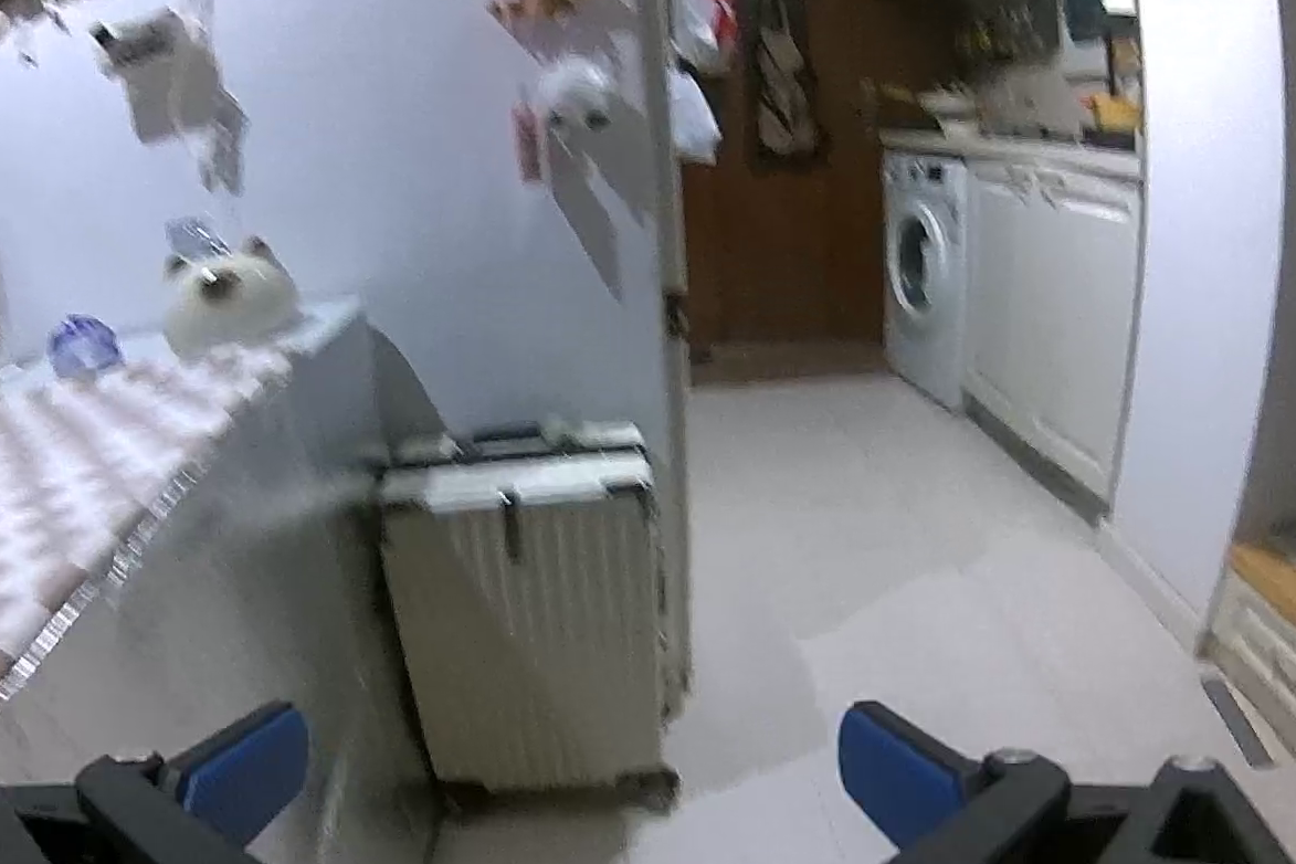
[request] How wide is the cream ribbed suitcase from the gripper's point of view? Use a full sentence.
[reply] The cream ribbed suitcase is roughly 0.34 m across.
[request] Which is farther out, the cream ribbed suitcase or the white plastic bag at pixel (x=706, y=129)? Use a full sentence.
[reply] Ranking the cream ribbed suitcase and the white plastic bag at pixel (x=706, y=129) by depth, the farther comes out as the white plastic bag.
